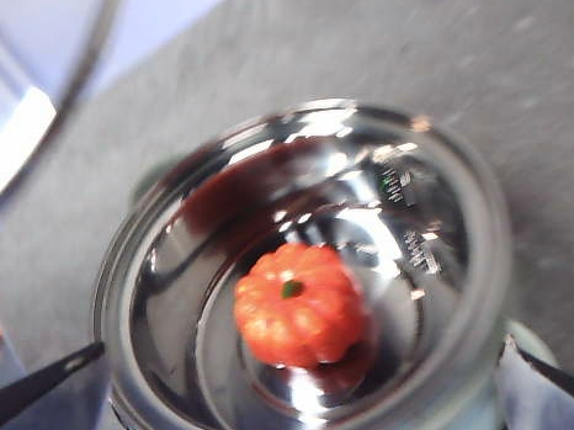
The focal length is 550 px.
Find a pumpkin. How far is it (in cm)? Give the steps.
Position in the image: (298, 304)
Edge pixels: (243, 341), (352, 279)
Apparent span = √((352 − 243)² + (341 − 279)²) = 125 px
Actual span ≈ 7.6 cm
Depth = focal length × actual span / apparent span = 550 × 7.6 / 125 = 33.4 cm
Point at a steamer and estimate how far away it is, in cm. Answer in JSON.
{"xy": [481, 228], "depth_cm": 27.6}
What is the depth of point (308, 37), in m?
0.673
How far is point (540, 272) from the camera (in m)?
0.398
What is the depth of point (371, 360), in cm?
36.2
